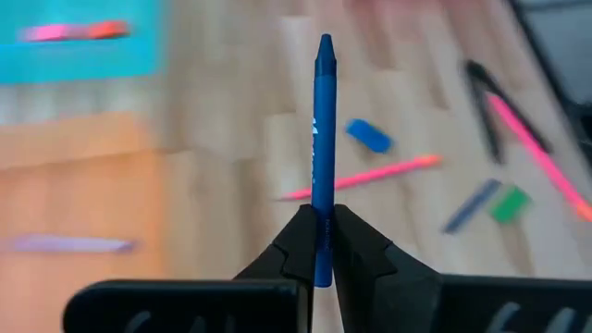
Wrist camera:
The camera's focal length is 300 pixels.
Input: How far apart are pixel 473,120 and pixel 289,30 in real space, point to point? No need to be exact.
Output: ~26 cm.
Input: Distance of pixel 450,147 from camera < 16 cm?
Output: No.
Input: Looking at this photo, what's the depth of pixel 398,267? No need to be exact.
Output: ~6 cm.
